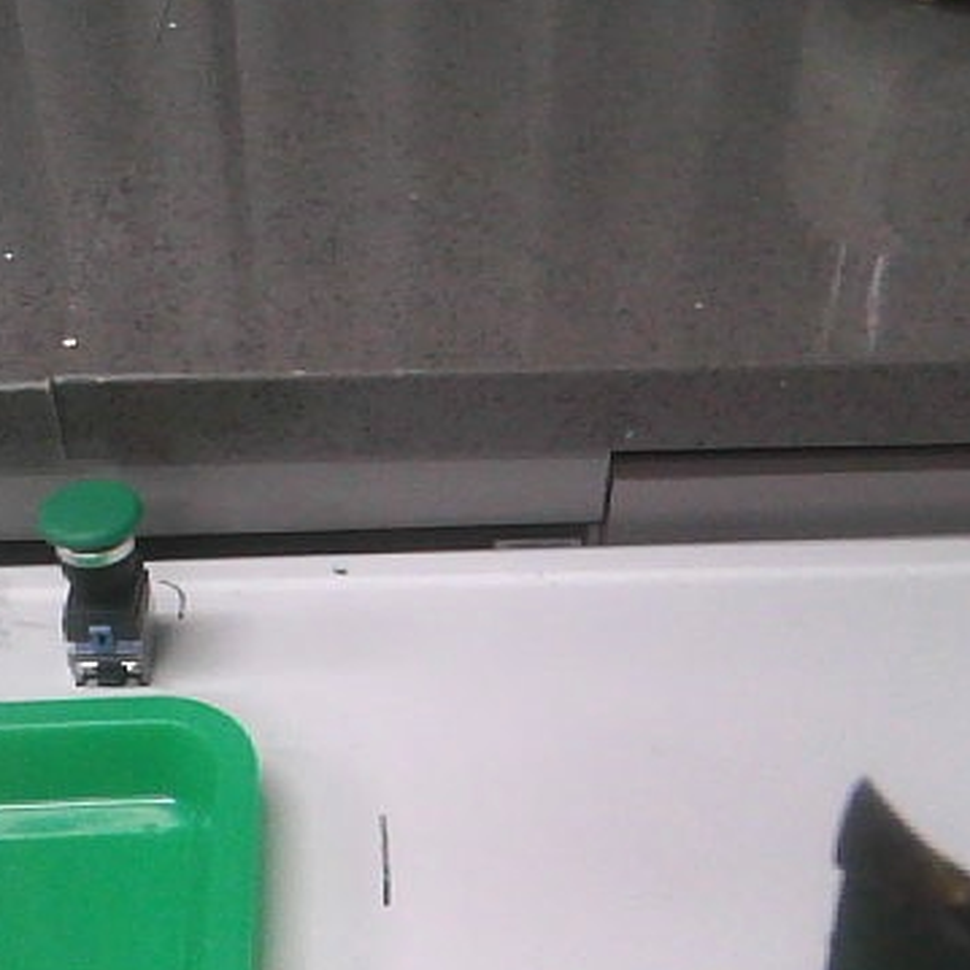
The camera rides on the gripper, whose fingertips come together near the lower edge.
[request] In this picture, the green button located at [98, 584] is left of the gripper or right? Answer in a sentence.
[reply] In the photo, the green button located at [98, 584] is found to the left of the gripper.
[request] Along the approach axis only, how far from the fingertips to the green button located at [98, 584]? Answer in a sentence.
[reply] To be level with the green button located at [98, 584], the gripper must still advance 14.2 in.
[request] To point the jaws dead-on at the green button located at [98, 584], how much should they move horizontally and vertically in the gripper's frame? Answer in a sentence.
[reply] To line the gripper up with the green button located at [98, 584] in its own frame, it should move 4.1 in to the left and 4.1 in down.
